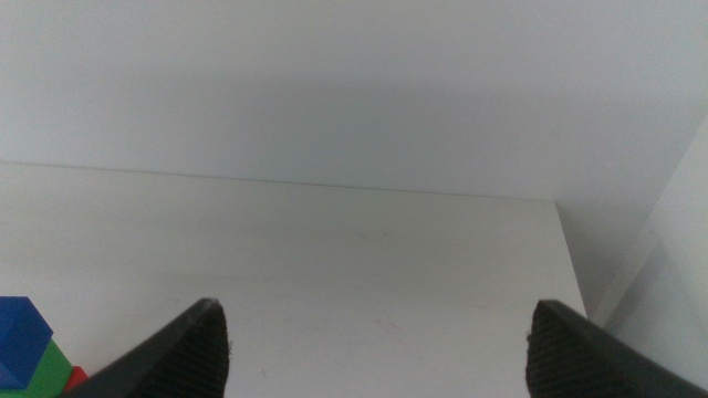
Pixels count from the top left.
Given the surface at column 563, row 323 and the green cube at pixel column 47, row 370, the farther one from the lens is the green cube at pixel column 47, row 370.
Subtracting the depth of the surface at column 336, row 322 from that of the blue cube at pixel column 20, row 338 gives -17.5 cm.
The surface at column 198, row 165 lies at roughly 72.8 cm from the camera.
